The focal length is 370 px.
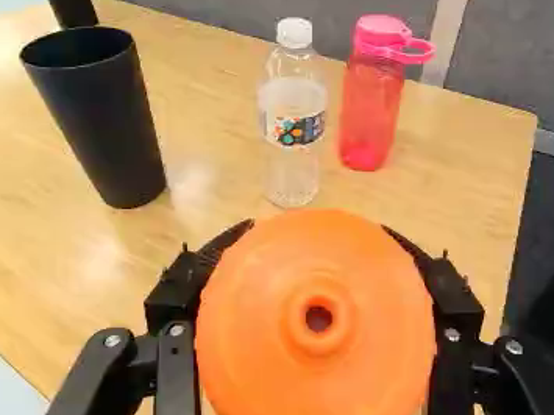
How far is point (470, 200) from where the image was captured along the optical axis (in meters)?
0.413

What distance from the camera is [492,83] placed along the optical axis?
22.09 inches

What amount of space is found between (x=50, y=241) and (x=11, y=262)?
0.117 ft

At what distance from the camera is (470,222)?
39.1 centimetres

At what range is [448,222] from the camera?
39.3 centimetres

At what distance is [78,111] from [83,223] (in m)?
0.134

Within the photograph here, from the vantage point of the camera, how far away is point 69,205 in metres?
0.435

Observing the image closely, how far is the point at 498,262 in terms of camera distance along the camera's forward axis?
1.175 ft

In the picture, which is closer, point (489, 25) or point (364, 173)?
point (364, 173)

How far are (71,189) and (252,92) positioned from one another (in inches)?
11.29

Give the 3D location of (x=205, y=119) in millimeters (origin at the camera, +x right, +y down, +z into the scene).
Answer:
(-102, -127, 538)

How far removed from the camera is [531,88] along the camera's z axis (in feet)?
1.754

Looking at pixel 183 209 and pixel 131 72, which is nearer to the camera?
pixel 131 72

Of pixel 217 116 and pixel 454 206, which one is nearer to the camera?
pixel 454 206

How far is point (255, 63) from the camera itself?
660mm

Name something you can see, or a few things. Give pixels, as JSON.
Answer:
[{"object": "orange cap", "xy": [317, 389]}]

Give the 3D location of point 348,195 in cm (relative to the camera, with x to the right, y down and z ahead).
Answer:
(8.3, -1.4, 42.6)

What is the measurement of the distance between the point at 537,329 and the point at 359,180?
63.0 cm
